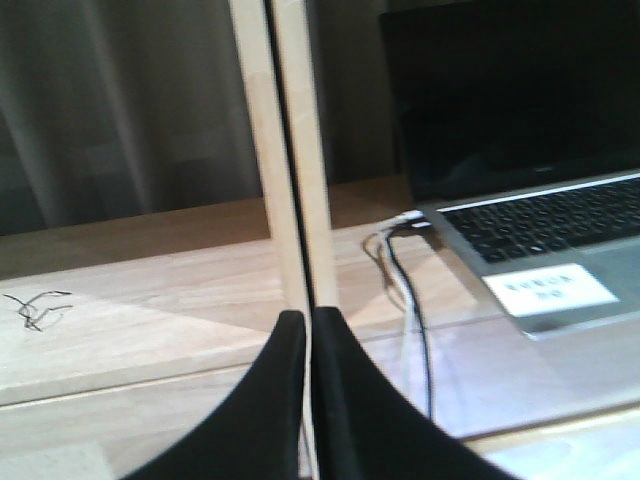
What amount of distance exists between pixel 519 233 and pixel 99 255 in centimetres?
44.3

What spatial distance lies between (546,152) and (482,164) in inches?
2.93

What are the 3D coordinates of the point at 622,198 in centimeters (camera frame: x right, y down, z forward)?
(31.4, -2.1, 50.2)

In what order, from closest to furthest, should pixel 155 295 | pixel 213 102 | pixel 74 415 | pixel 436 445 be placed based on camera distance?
1. pixel 436 445
2. pixel 74 415
3. pixel 155 295
4. pixel 213 102

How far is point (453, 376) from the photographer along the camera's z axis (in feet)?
1.423

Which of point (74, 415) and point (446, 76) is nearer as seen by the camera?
point (74, 415)

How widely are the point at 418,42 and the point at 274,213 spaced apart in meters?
0.324

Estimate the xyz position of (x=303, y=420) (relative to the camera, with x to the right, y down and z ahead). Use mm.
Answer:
(-1, 36, 89)

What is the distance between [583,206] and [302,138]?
1.070ft

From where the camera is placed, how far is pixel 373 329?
399mm

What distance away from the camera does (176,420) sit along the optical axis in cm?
40.4

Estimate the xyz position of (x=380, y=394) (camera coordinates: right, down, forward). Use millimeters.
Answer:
(11, 28, 80)

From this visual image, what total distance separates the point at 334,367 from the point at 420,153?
49.3cm

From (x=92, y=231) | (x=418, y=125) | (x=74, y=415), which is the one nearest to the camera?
(x=74, y=415)

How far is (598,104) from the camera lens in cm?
56.9

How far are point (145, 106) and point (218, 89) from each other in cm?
10.0

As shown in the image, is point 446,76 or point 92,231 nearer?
point 446,76

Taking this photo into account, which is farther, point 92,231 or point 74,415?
point 92,231

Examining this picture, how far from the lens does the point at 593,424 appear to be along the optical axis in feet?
1.603

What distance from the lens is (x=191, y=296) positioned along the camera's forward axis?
0.456 meters

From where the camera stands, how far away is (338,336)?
10.0 cm

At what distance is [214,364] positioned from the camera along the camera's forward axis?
1.265ft

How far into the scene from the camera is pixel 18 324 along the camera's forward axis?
0.449 m
